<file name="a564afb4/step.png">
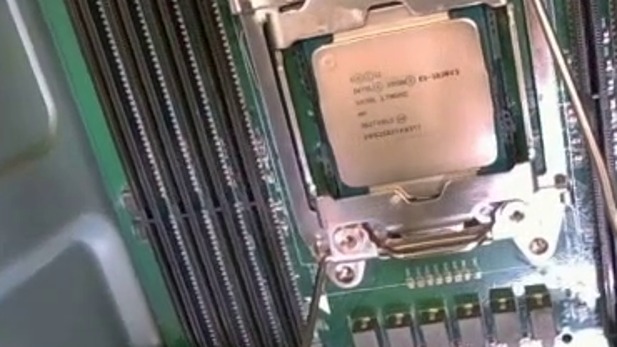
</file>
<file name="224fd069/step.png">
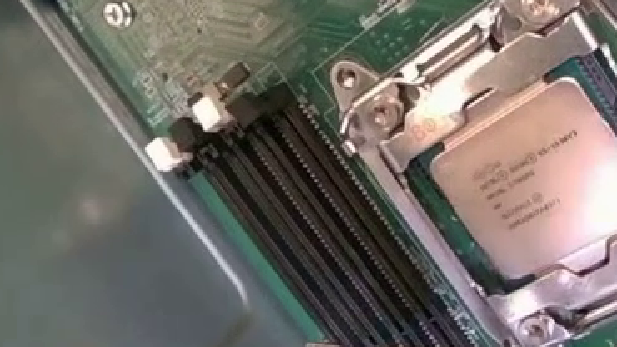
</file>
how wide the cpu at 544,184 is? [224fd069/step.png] About 4.3 cm.
